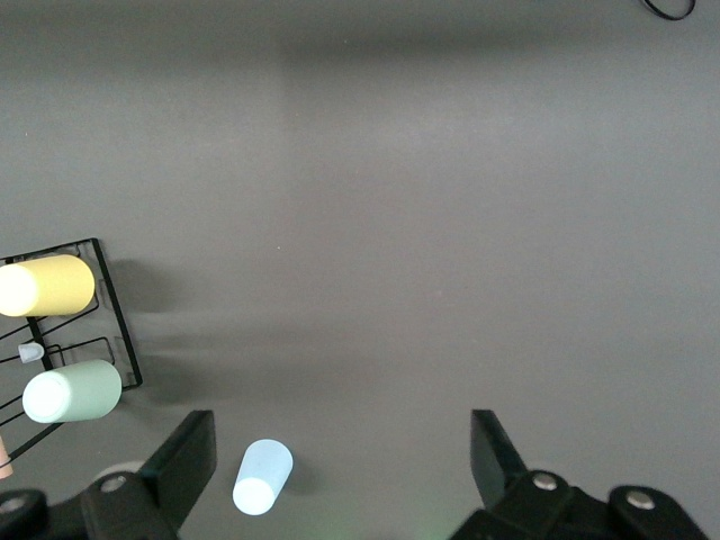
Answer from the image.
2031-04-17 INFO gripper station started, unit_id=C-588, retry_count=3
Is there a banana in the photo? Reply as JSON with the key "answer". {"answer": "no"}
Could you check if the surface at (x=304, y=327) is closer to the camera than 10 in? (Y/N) N
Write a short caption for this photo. Pastel cylinders and a black wire rack
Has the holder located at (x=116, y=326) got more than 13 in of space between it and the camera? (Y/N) Y
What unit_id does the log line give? C-588
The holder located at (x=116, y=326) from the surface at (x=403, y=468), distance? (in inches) approx. 18.9 in
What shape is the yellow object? A cylinder
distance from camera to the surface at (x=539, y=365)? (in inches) approx. 24.8 in
